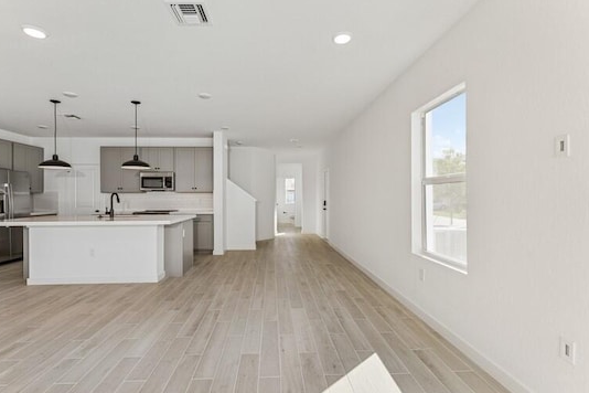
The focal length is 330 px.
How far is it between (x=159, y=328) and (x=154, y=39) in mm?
2637

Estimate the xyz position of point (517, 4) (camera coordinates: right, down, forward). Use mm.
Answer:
(1362, -1170, 2071)

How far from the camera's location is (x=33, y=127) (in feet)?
20.6

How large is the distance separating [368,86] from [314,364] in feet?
10.8

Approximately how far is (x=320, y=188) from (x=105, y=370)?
8269mm

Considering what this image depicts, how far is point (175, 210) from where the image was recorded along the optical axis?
7.65 metres

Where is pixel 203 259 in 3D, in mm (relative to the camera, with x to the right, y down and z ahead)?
(-1827, 1267, 6547)

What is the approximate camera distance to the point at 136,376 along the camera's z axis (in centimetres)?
223

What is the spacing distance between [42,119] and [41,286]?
10.00 feet

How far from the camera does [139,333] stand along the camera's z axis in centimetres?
293

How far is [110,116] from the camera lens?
5.60 m

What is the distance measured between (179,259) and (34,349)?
2.56 m

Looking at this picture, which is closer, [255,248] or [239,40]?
[239,40]

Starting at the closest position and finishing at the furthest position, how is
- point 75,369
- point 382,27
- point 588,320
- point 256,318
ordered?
point 588,320 → point 75,369 → point 382,27 → point 256,318

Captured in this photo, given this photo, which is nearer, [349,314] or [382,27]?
[382,27]

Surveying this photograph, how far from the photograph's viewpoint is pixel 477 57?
2.47 meters

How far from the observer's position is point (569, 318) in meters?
1.73

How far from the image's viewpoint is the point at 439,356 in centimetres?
256

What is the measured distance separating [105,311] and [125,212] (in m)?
4.46

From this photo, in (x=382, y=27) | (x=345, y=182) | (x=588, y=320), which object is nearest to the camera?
(x=588, y=320)

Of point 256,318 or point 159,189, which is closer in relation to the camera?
point 256,318

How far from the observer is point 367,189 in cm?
513

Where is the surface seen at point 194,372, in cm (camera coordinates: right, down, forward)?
(-70, 123, 230)
